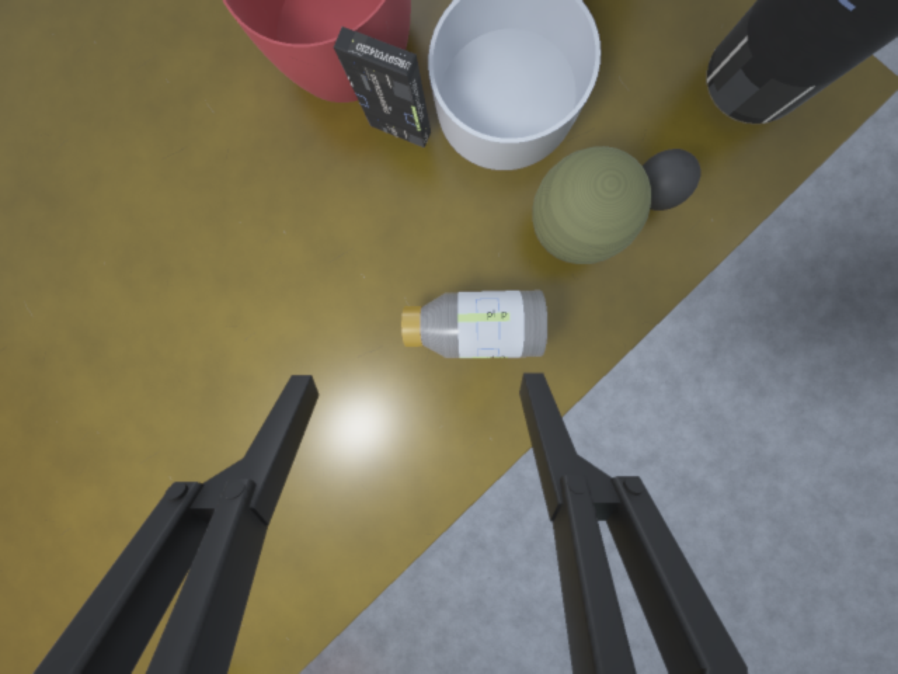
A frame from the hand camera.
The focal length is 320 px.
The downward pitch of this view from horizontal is 86 deg.
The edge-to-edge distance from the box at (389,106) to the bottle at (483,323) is 12.3cm.
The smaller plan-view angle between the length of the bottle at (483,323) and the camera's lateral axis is 1 deg.
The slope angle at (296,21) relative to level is 0 deg.
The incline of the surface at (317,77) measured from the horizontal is 83 deg.
